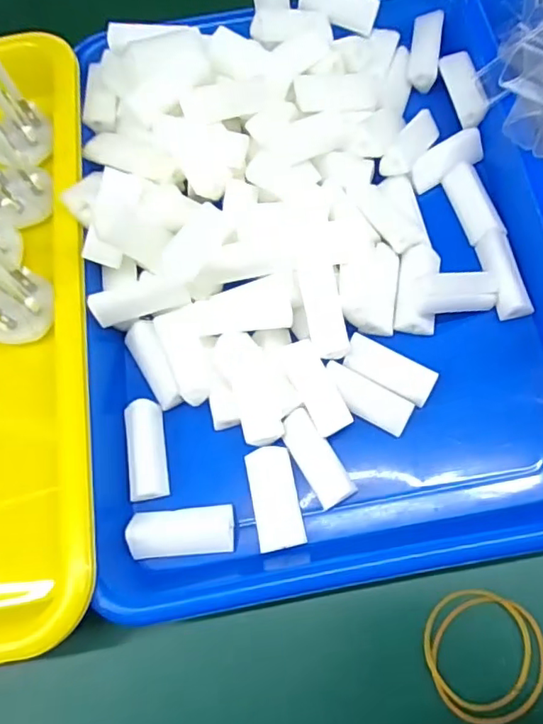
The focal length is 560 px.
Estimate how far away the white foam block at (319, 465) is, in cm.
26.1
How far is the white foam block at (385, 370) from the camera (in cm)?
27.4
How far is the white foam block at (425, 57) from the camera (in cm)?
33.4
